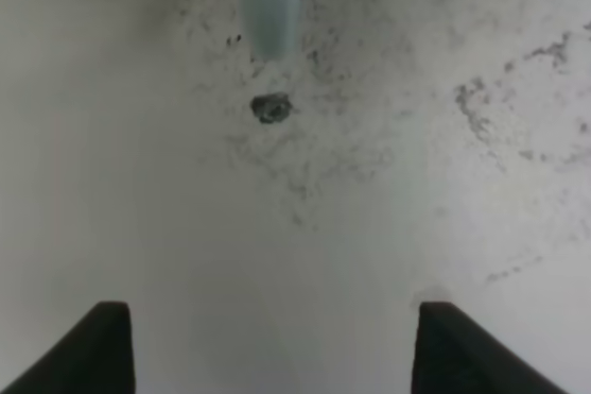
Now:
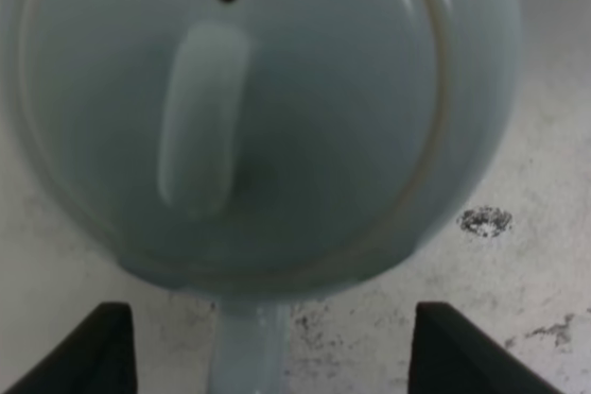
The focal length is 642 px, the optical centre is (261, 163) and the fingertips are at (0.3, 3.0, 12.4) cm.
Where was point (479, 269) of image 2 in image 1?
out of view
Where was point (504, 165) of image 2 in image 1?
out of view
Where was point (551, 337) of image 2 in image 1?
[549, 57]
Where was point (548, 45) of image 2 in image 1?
out of view
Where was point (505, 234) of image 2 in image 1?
out of view
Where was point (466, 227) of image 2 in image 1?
out of view
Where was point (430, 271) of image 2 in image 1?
out of view
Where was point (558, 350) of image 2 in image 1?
[556, 72]
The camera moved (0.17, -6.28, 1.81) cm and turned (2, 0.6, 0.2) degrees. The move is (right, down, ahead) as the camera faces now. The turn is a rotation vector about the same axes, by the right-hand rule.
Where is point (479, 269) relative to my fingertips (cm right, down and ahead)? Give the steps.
Match in image 1: out of view, so can't triangulate
Depth by eye ≈ 15.6 cm
Right of the camera = (x − centre x) × depth / focal length = (479 − 261) × 15.6 / 642 = 5.3 cm
Down from the camera = (y − centre y) × depth / focal length = (269 − 163) × 15.6 / 642 = 2.6 cm
From the fingertips = (right, down, depth) − fingertips = (5.3, 2.6, 15.6) − (0.3, 3.0, 12.4) = (5.0, -0.4, 3.2) cm
Would closing now pinch that exact spot? no
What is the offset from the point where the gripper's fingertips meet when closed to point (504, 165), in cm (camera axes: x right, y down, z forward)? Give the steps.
Match in image 1: out of view, so can't triangulate
Depth by eye ≈ 14.9 cm
Right of the camera = (x − centre x) × depth / focal length = (504 − 261) × 14.9 / 642 = 5.6 cm
Down from the camera = (y − centre y) × depth / focal length = (165 − 163) × 14.9 / 642 = 0.0 cm
From the fingertips = (right, down, depth) − fingertips = (5.6, 0.0, 14.9) − (0.3, 3.0, 12.4) = (5.3, -3.0, 2.5) cm
Would closing now pinch that exact spot? no
